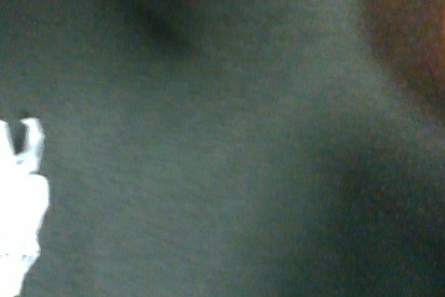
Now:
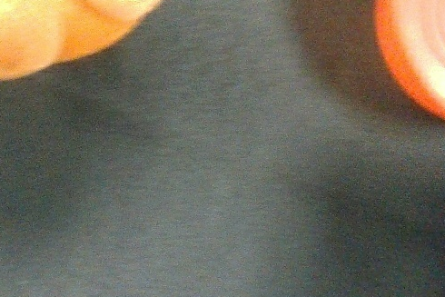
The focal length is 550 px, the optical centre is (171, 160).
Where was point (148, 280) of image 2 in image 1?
[132, 199]
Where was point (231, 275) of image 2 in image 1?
[218, 220]
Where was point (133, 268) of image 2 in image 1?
[120, 182]
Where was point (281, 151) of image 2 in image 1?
[310, 109]
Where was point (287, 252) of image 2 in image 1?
[283, 215]
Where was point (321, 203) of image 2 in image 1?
[335, 176]
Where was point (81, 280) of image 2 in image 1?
[64, 177]
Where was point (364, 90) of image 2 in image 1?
[416, 72]
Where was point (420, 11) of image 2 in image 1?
out of view
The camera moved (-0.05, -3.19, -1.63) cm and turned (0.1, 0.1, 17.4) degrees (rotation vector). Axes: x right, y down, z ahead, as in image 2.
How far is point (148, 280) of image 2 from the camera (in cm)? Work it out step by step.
Match in image 1: (132, 199)
Lens distortion: small
Without the rotation = (132, 199) rotated by (-0.1, -0.1, -17.4) degrees = (145, 210)
Shift in y = 210 − 280 = -70 px
Pixels from centre = 210 − 160 = 50 px
Depth = (focal length × move down − pixels from centre × move ahead) ÷ shift = (550 × (-3.19) − 50 × (-1.63)) ÷ (-70) = (-1754.5 − (-81.5)) ÷ (-70) = -1673 ÷ (-70) = 23.9 cm
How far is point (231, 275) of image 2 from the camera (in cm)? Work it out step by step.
Match in image 1: (218, 220)
Lens distortion: small
Without the rotation = (218, 220) rotated by (-0.1, -0.1, -17.4) degrees = (233, 204)
Shift in y = 204 − 275 = -71 px
Pixels from centre = 204 − 160 = 44 px
Depth = (focal length × move down − pixels from centre × move ahead) ÷ shift = (550 × (-3.19) − 44 × (-1.63)) ÷ (-71) = (-1754.5 − (-71.72)) ÷ (-71) = -1682.78 ÷ (-71) = 23.7 cm
